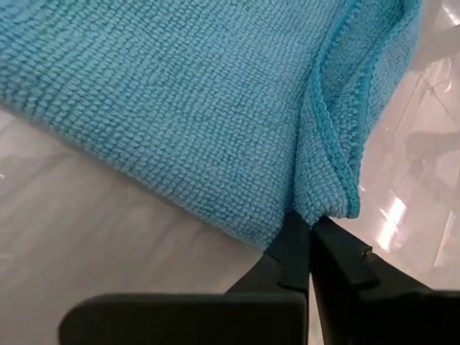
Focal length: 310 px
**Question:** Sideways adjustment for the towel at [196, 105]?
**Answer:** Around 1.4 in to the left.

